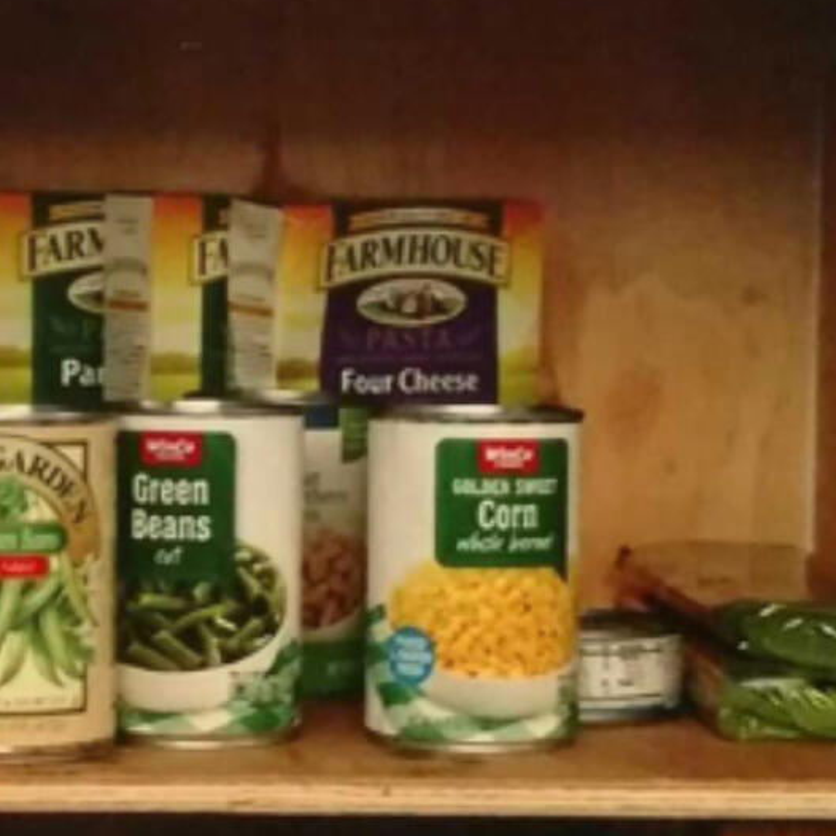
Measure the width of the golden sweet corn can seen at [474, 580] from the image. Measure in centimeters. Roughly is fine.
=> about 7 centimeters
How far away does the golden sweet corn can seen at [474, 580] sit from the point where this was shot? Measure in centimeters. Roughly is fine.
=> about 122 centimeters
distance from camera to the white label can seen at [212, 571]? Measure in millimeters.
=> about 1226 millimeters
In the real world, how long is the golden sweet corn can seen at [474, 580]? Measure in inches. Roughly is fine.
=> about 4 inches
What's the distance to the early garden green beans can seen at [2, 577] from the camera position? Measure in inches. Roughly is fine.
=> about 47 inches
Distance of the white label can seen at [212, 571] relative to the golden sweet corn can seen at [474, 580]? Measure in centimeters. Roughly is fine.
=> about 8 centimeters
